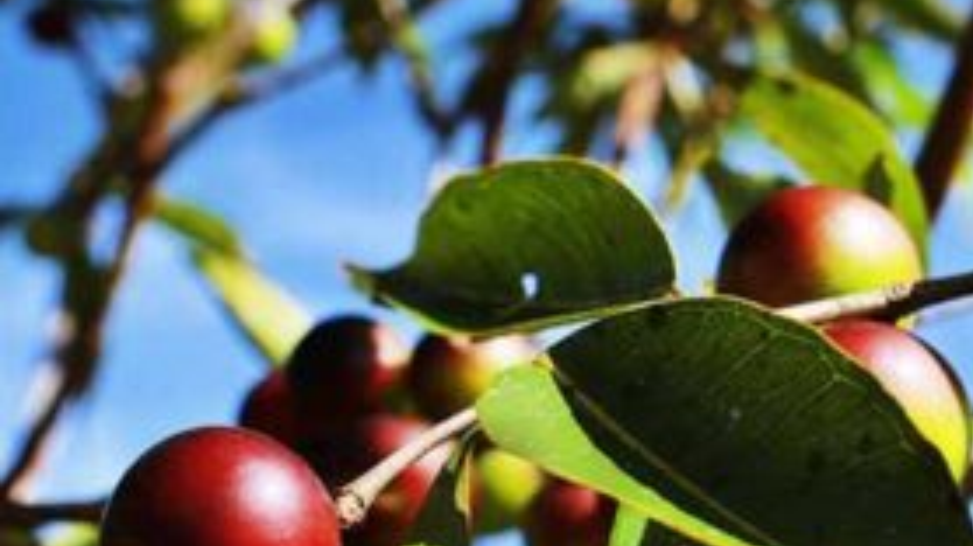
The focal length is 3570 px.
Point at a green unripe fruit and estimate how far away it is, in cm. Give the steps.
Pixel: (817, 246)
Opposite edges: (722, 257), (911, 239)
Size in the image = sqrt((911 - 722)^2 + (257 - 239)^2) = 190 px
Physical size: about 2.2 cm
Distance = focal length * physical size / size in the image = 3570 * 2.2 / 190 = 41.3 cm
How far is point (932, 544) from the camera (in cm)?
32.8
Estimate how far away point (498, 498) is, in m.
0.493
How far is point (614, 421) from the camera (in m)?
0.354
